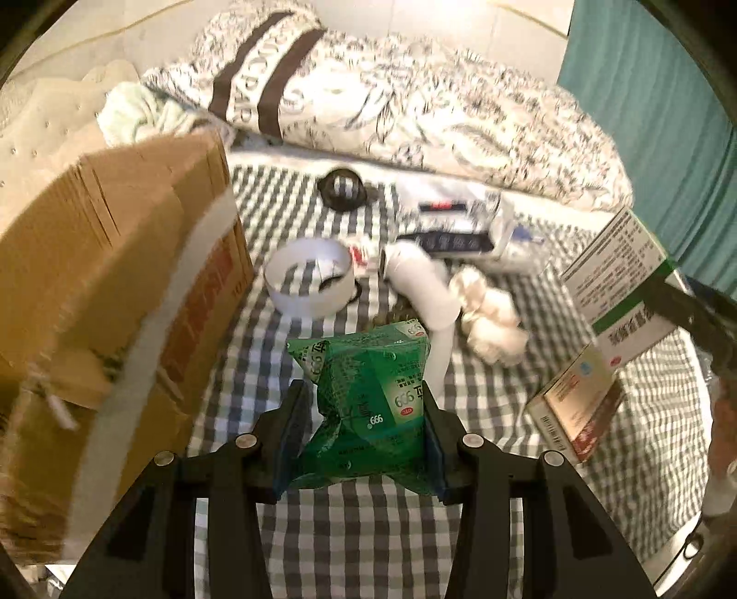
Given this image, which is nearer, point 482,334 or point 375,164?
point 482,334

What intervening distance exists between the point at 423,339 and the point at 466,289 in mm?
145

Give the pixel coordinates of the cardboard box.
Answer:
(114, 276)

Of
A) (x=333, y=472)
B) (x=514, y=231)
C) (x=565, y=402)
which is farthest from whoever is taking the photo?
(x=514, y=231)

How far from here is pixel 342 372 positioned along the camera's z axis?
0.094 meters

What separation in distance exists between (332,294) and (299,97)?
33.7 centimetres

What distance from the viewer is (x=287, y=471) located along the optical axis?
0.076 m

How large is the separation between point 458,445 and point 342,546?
0.128m

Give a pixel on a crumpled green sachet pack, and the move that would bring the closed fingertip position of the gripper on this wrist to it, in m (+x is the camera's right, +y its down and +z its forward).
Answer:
(363, 392), offset (0.002, -0.009, -0.039)

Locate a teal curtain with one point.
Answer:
(654,119)

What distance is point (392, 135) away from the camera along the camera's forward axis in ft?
1.244

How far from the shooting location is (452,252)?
0.879 ft

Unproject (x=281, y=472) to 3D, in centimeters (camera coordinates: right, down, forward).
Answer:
(-2.2, 4.4, 6.9)

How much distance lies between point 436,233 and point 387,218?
0.085 m

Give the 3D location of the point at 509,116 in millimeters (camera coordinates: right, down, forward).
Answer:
(294, -386, 391)

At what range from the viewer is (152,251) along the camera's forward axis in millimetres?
105

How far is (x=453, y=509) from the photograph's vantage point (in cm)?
15.6

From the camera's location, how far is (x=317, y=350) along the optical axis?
0.103 metres

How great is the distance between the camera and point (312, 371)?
3.98 inches

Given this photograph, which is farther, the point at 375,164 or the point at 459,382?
the point at 375,164
